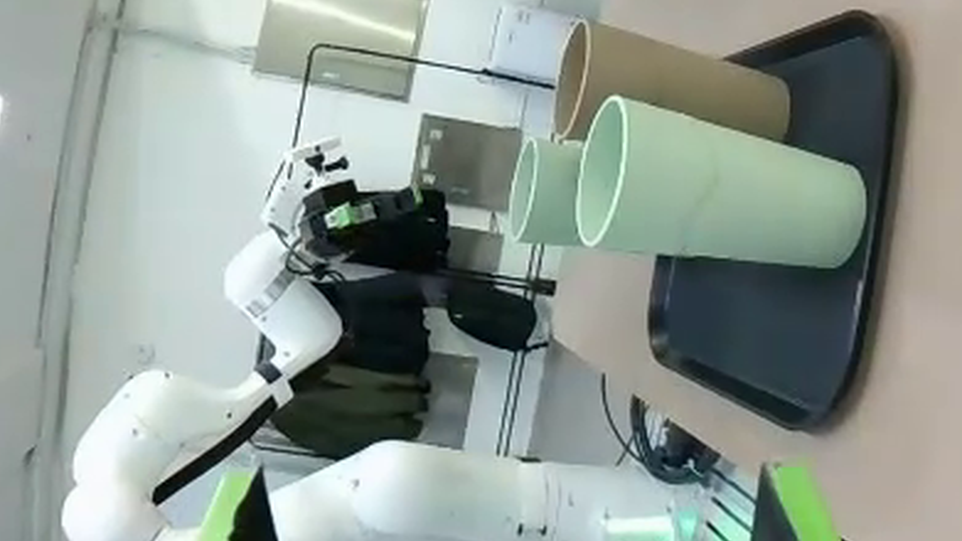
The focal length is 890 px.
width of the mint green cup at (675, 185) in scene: 7.2 cm
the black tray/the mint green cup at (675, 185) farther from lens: The black tray
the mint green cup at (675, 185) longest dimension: 17.3 cm
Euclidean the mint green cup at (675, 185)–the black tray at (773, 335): 18.5 cm
